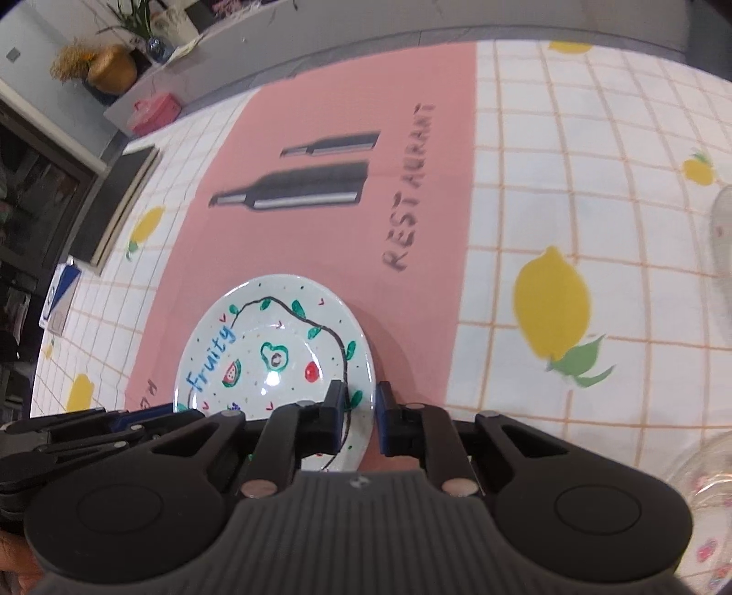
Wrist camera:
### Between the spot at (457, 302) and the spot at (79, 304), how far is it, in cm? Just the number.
53.8

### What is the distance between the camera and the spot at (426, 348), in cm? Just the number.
19.8

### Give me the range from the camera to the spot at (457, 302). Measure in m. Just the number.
0.200

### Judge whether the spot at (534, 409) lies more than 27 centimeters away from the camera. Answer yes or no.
no

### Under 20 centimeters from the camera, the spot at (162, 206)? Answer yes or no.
no

